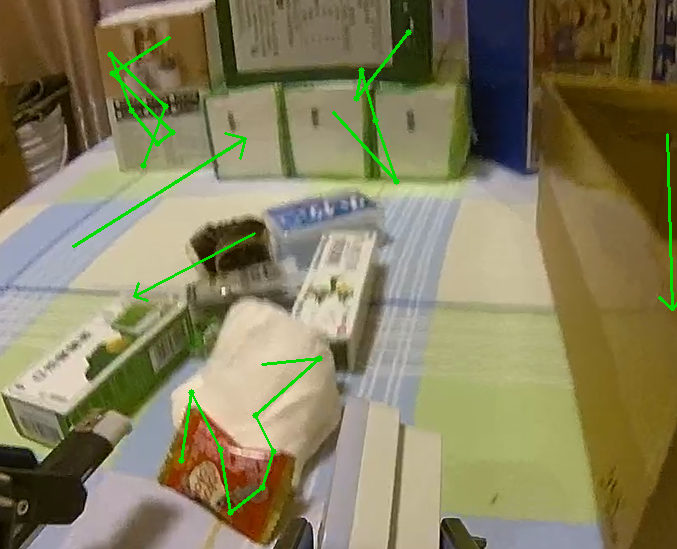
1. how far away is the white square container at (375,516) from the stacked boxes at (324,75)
around 51.9 centimetres
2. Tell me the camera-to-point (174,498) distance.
around 27.6 centimetres
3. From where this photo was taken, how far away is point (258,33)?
around 57.0 centimetres
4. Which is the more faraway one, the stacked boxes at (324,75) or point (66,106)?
point (66,106)
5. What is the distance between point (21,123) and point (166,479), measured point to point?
around 149.2 centimetres
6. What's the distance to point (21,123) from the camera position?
around 146.4 centimetres
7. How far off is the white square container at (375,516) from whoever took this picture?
around 12.1 centimetres
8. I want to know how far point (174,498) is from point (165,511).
around 0.9 centimetres
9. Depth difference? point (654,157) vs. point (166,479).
around 15.8 centimetres
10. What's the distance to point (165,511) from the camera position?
around 26.8 centimetres
